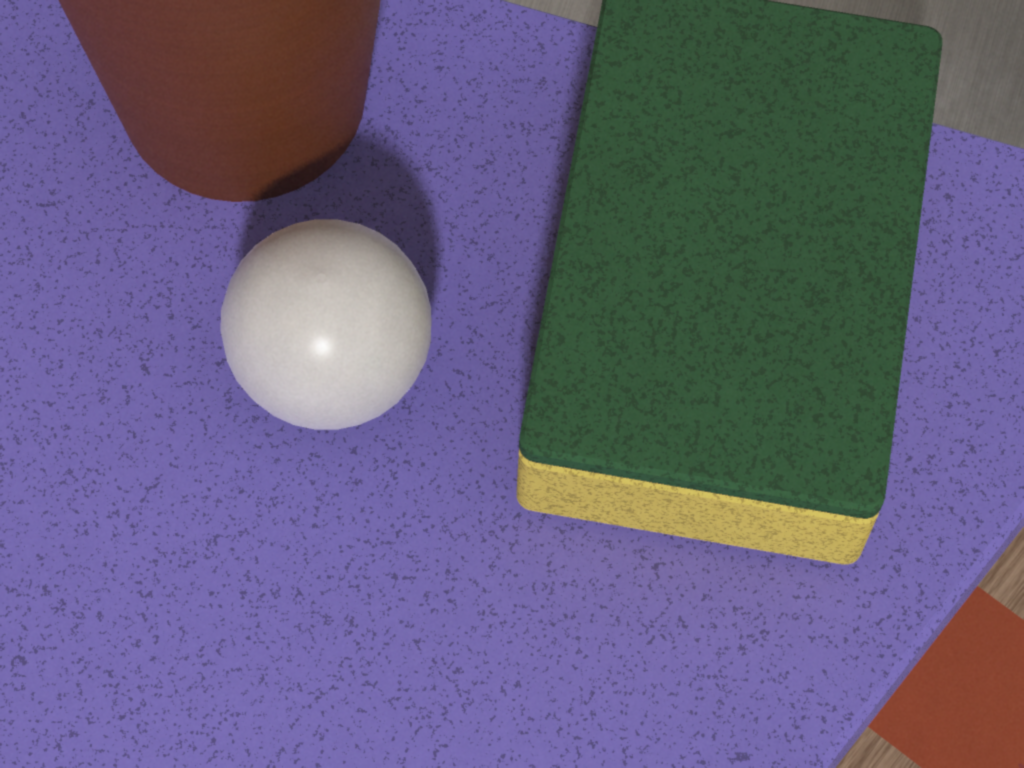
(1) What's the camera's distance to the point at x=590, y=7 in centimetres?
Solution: 56.3 cm
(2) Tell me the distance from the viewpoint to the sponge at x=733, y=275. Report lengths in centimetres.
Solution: 50.0 cm
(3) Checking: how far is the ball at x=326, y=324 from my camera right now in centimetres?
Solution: 48.7 cm
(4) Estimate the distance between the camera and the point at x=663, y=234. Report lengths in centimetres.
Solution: 50.3 cm
